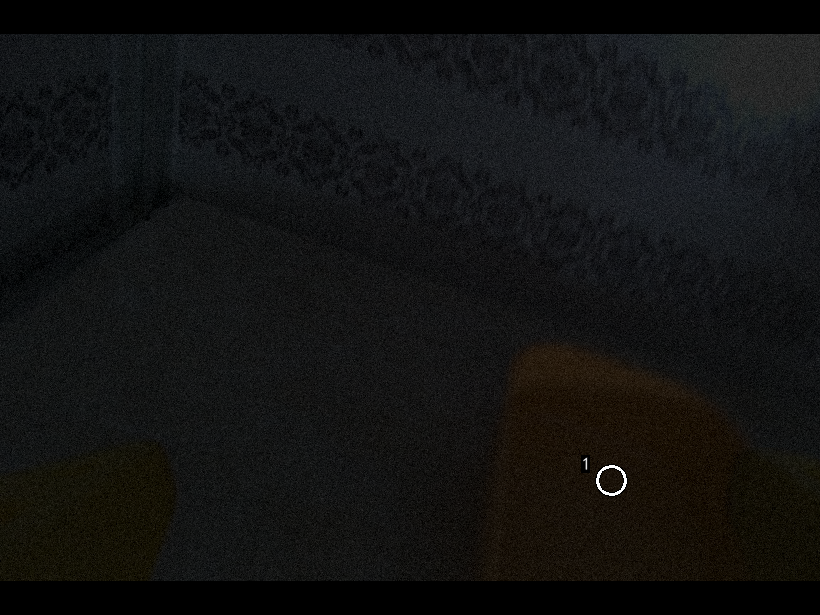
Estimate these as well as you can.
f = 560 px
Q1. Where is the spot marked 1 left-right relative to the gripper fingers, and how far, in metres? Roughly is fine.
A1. Right 0.11 meters

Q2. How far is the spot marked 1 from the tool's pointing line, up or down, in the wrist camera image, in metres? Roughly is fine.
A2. Down 0.22 meters

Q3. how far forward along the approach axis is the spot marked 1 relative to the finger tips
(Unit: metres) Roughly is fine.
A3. About 0.20 meters

